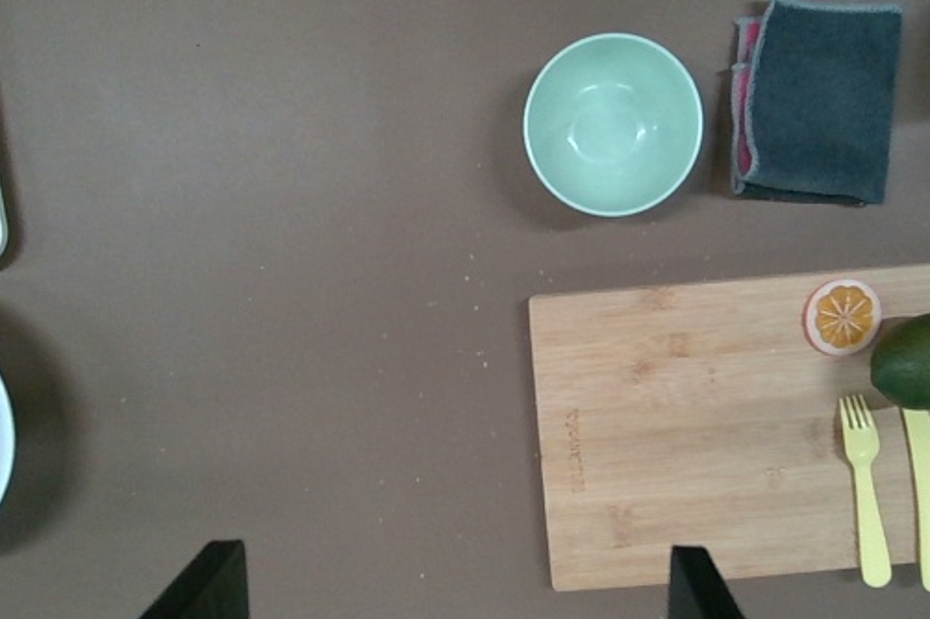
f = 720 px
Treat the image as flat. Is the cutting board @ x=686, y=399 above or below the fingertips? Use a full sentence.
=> In the image, the cutting board @ x=686, y=399 is above the fingertips.
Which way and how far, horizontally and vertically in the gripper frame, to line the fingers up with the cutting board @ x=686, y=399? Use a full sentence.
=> It's 6 in right and 2 in down in the gripper's frame.
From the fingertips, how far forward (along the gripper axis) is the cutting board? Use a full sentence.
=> The remaining forward travel before the fingers are even with the cutting board is 15 in.
